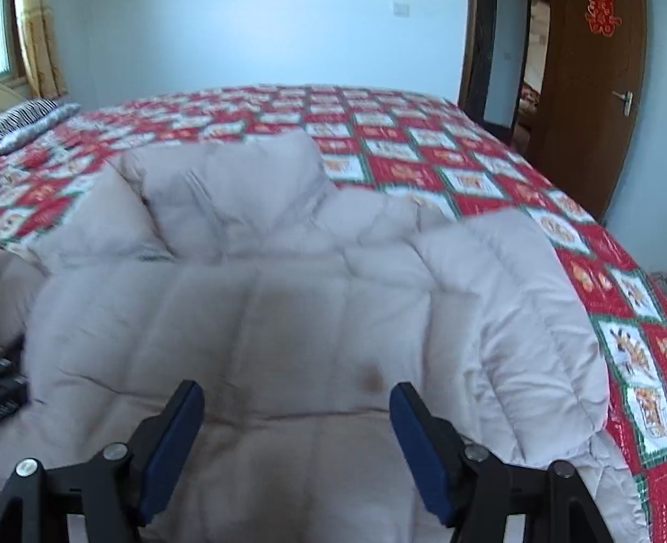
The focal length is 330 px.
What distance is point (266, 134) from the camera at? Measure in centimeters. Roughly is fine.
around 52 centimeters
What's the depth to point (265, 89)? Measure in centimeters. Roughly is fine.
around 99 centimeters
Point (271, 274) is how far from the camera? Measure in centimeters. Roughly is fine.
around 19 centimeters
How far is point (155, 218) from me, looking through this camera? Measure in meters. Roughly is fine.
around 0.26 meters
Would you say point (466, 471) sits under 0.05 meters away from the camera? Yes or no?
no
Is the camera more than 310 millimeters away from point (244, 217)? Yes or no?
no
